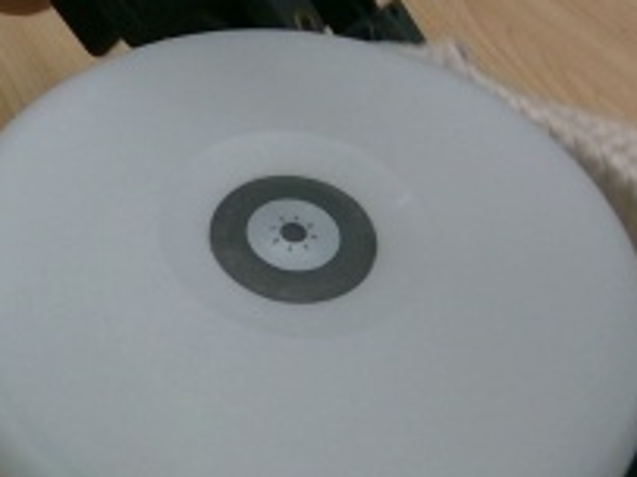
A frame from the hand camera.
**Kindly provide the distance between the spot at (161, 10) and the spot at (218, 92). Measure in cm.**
Approx. 4.0 centimetres

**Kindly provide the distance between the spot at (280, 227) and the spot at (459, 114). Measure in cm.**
Approx. 2.8 centimetres

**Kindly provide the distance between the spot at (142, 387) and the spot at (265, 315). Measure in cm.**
Approx. 1.4 centimetres

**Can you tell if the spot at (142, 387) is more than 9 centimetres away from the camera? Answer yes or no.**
No

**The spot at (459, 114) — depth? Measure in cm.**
Approx. 8.5 centimetres

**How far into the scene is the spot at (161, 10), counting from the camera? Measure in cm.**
Approx. 11.4 centimetres

